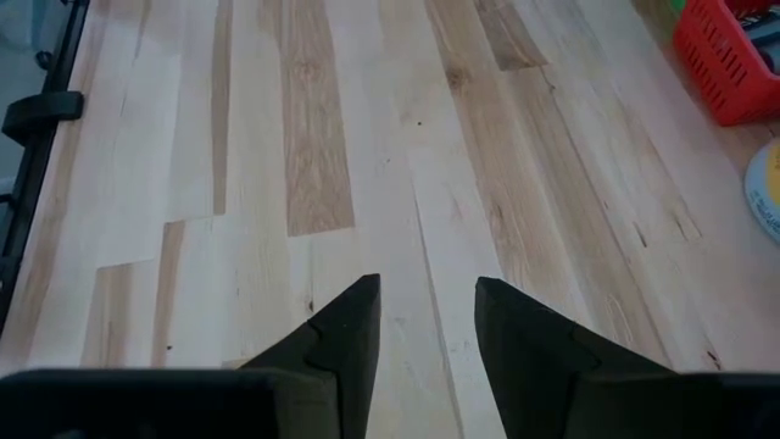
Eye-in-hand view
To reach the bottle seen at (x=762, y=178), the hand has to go right.
